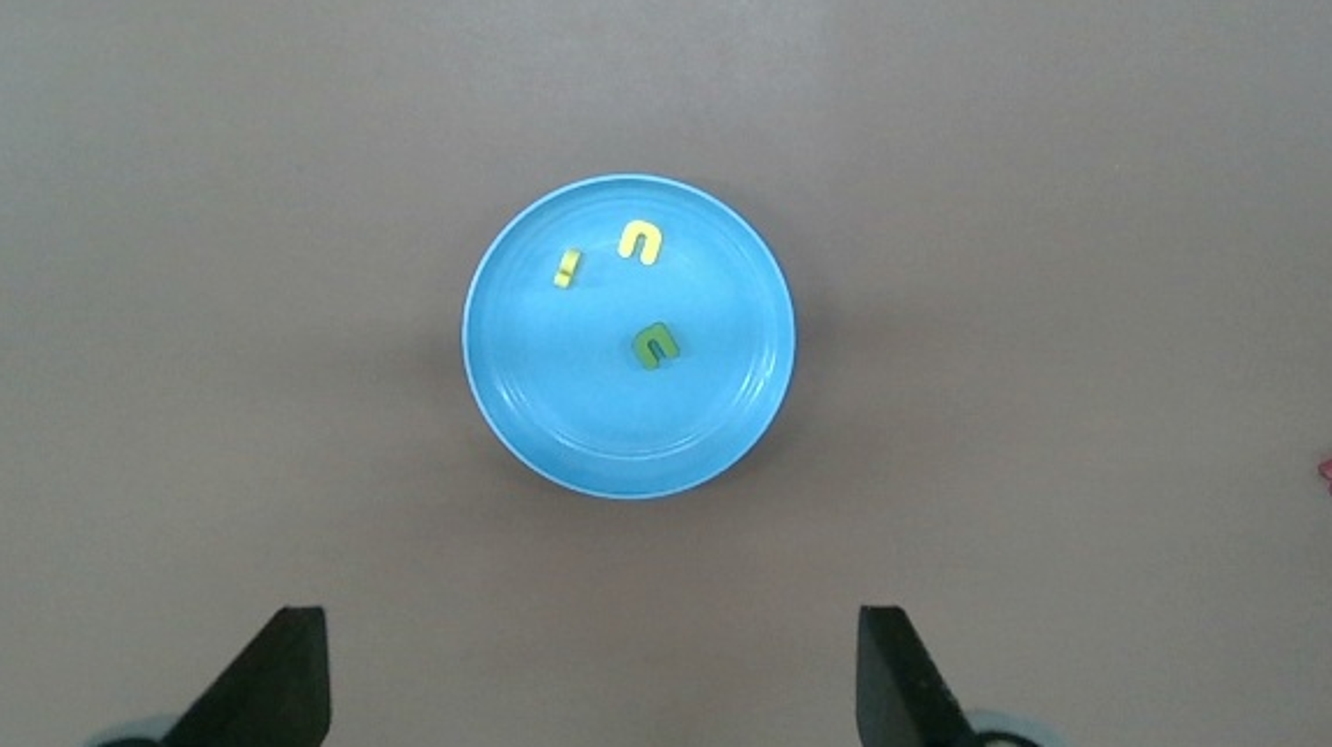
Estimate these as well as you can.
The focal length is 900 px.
the blue plate width across (cm): 19.7
camera-to-blue plate distance (cm): 56.0
